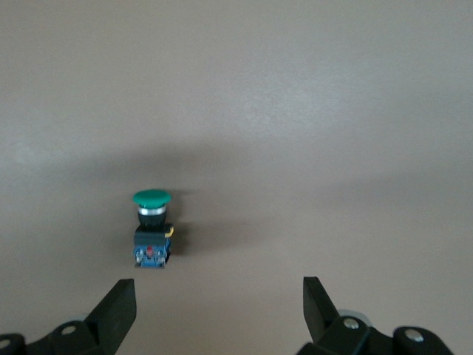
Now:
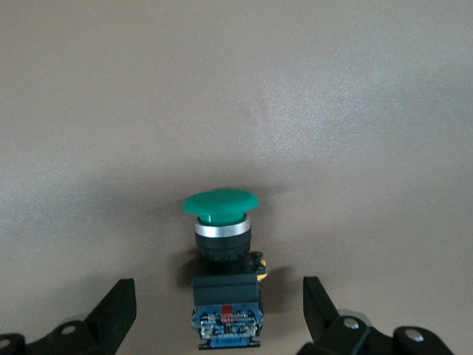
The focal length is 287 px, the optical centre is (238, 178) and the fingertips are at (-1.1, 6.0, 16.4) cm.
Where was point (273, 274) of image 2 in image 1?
[176, 233]
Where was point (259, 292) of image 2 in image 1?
[170, 242]
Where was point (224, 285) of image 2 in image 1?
[149, 237]
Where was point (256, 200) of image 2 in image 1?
[170, 197]
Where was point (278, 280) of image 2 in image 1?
[178, 236]
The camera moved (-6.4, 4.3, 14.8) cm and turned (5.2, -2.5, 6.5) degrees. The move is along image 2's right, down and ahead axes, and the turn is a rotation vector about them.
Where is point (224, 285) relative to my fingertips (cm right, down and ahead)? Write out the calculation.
Same point in image 1: (149, 237)
Lens distortion: small
Without the rotation = (149, 237) rotated by (-5.2, 2.5, -6.5) degrees = (169, 273)
Shift in x = 169 - 224 = -55 px
Pixels from centre = 169 - 238 = -69 px
Depth = (focal length * move right - pixels from centre * move ahead) / shift = (287 * (-6.4) - (-69) * 14.8) / (-55) = (-1836.8 - (-1021.2)) / (-55) = -815.6 / (-55) = 14.8 cm
Right of the camera = (x - centre x) * depth / focal length = (224 - 238) * 14.8 / 287 = -0.7 cm
Down from the camera = (y - centre y) * depth / focal length = (285 - 178) * 14.8 / 287 = 5.5 cm
From the fingertips = (right, down, depth) - fingertips = (-0.7, 5.5, 14.8) - (-1.1, 6.0, 16.4) = (0.4, -0.5, -1.6) cm
Between the fingers? yes
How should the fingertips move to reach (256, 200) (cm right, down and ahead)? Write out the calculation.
Same point in image 1: (170, 197)
Lens distortion: small
Without the rotation = (170, 197) rotated by (-5.2, 2.5, -6.5) degrees = (186, 230)
Shift in x = 186 - 256 = -70 px
Pixels from centre = 186 - 238 = -52 px
Depth = (focal length * move right - pixels from centre * move ahead) / shift = (287 * (-6.4) - (-52) * 14.8) / (-70) = (-1836.8 - (-769.6)) / (-70) = -1067.2 / (-70) = 15.2 cm
Right of the camera = (x - centre x) * depth / focal length = (256 - 238) * 15.2 / 287 = 1.0 cm
Down from the camera = (y - centre y) * depth / focal length = (200 - 178) * 15.2 / 287 = 1.2 cm
From the fingertips = (right, down, depth) - fingertips = (1.0, 1.2, 15.2) - (-1.1, 6.0, 16.4) = (2.1, -4.8, -1.2) cm
Between the fingers? no
